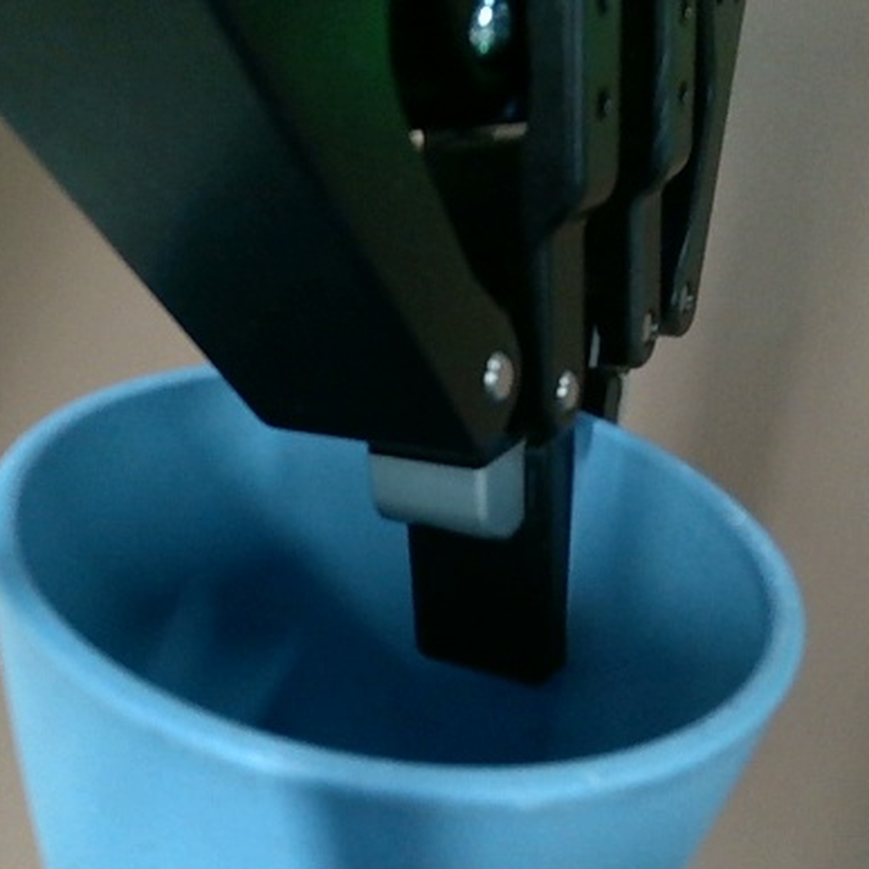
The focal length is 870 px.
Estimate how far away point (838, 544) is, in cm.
41.7
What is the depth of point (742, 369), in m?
0.441
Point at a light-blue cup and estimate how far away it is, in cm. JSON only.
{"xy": [337, 854], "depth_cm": 7.8}
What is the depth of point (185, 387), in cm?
12.6
